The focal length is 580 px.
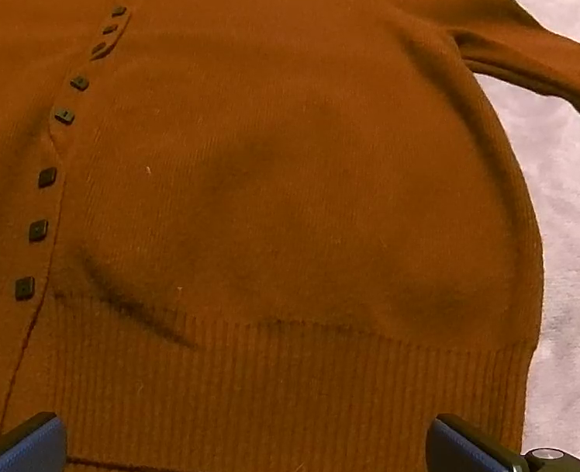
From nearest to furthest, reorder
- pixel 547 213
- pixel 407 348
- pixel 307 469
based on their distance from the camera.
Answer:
pixel 307 469 → pixel 407 348 → pixel 547 213

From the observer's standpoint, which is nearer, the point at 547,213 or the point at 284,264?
the point at 284,264

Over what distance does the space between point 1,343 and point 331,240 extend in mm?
147

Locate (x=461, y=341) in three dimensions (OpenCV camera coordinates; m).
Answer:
(0.073, 0.044, 0.235)

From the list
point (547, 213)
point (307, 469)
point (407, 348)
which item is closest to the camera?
point (307, 469)

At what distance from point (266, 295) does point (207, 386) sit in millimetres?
46

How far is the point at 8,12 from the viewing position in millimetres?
357

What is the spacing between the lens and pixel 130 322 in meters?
0.224

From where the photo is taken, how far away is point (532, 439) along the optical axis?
0.720 ft

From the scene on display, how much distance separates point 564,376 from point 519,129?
16.3 cm

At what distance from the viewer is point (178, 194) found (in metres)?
0.259

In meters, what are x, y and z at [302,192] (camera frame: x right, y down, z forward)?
(0.006, -0.020, 0.269)

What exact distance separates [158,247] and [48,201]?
0.191ft

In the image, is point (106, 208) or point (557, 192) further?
point (557, 192)

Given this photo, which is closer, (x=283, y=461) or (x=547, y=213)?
(x=283, y=461)

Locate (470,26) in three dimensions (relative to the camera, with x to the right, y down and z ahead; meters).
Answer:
(0.137, -0.160, 0.403)

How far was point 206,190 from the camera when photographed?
26.3 centimetres

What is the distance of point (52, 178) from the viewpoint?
9.94 inches

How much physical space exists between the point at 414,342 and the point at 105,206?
147mm

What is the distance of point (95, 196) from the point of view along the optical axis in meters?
0.251

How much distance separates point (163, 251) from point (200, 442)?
82 mm

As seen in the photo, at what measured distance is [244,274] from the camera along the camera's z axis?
0.794 feet

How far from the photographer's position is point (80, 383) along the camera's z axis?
20.9 centimetres
